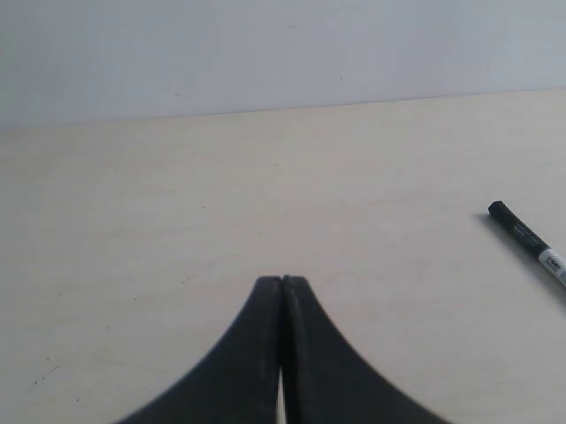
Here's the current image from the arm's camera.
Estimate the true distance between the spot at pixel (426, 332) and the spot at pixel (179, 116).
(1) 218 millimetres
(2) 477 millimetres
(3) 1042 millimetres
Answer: 2
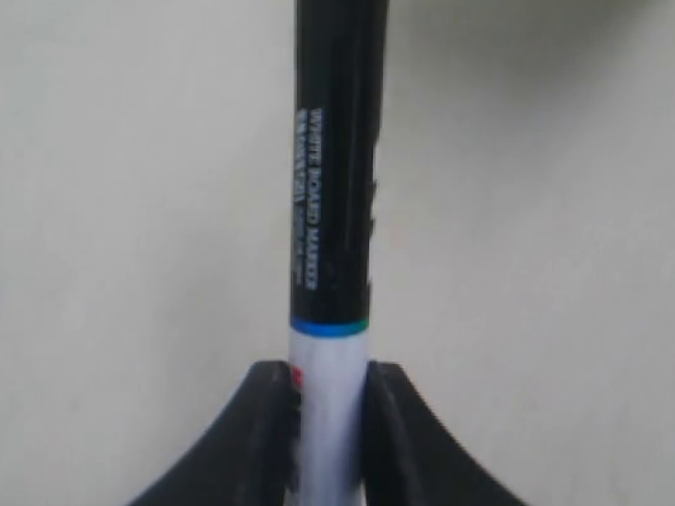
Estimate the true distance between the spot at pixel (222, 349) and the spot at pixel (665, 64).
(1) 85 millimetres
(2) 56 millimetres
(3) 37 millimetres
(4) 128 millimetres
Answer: 4
